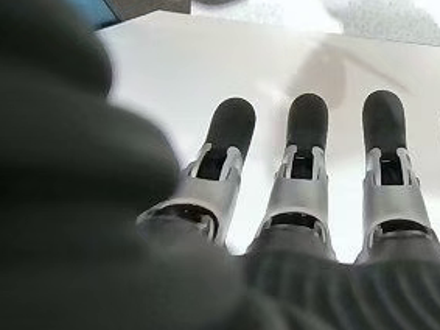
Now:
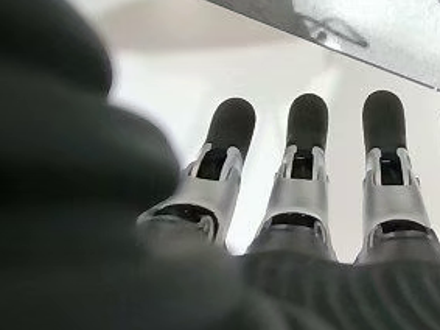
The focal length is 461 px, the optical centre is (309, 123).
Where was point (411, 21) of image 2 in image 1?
out of view
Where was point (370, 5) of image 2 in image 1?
out of view
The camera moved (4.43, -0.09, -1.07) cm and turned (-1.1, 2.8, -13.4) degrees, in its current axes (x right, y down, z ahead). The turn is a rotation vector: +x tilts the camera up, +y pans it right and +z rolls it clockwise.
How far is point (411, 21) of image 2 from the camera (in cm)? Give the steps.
In image 1: out of view, so can't triangulate
Depth ~ 50.7 cm
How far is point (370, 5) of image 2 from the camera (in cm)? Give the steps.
In image 1: out of view, so can't triangulate
Depth ~ 50.8 cm
